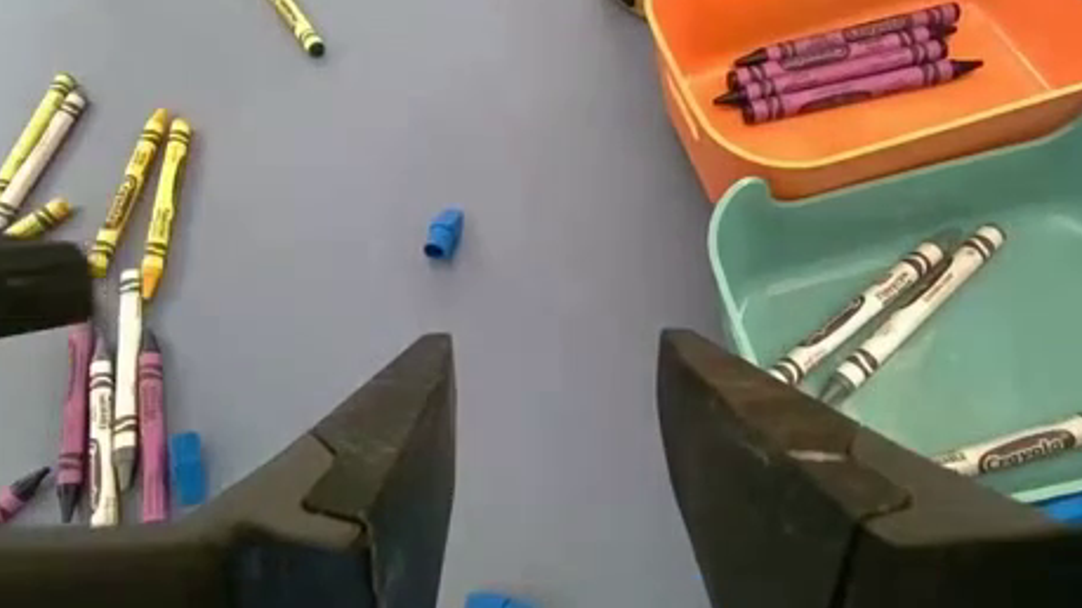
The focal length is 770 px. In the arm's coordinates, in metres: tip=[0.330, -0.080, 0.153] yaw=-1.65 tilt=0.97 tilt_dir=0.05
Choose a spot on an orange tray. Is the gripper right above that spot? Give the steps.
Orange tray: at (1003, 3)
Spot straight below the gripper: (600, 583)
Error right in the image ≈ 0.175 m
Error up in the image ≈ 0.201 m
Image right, in the arm's axes = (cos(yaw), sin(yaw)) = (cos(-1.65), sin(-1.65)) = (-0.079, -0.997)
Image up, in the arm's axes = (-sin(yaw), cos(yaw)) = (0.997, -0.079)
Move = error right · image right + error up · image up = 0.175 · (-0.079, -0.997) + 0.201 · (0.997, -0.079) = (0.187, -0.190) m
New position = tip + move = (0.330, -0.080) + (0.187, -0.190) = (0.517, -0.270) m
Length of the move = √(0.187² + (-0.190)²) = 0.267 m
Lined up (within 0.02 m)? 0.267 ≥ 0.02, so no
